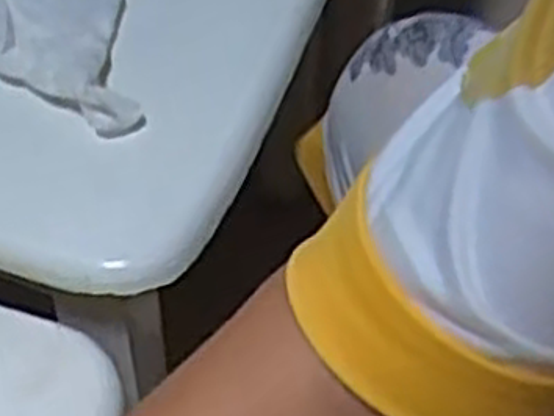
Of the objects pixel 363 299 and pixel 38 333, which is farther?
pixel 38 333

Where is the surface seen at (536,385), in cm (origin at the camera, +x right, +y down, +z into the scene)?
(7.2, 4.9, 32.1)

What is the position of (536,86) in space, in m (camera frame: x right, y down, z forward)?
(0.069, -0.033, 0.301)

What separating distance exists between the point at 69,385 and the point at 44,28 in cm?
22.3

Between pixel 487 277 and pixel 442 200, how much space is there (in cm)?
2.5

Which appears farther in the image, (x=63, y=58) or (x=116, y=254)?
(x=116, y=254)

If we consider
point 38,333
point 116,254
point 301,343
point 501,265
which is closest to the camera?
point 501,265

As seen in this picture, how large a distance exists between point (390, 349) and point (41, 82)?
1.185 ft

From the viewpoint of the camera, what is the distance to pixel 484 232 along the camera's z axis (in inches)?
11.88

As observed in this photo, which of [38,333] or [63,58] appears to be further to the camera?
[63,58]

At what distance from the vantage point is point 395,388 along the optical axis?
323 millimetres

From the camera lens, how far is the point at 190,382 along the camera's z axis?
0.347 meters

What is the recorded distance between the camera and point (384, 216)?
0.330 m

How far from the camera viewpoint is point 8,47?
0.629 metres

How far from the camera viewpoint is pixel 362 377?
324mm

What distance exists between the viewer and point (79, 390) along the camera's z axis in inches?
20.29

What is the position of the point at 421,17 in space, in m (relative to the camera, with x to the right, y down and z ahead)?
(0.082, -0.108, 0.631)

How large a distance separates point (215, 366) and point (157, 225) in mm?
491

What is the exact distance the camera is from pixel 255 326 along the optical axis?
35.4 cm

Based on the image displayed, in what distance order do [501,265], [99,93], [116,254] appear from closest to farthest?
[501,265]
[99,93]
[116,254]

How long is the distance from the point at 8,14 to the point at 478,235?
40.5 cm

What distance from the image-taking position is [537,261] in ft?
0.980

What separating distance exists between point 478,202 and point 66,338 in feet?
0.930
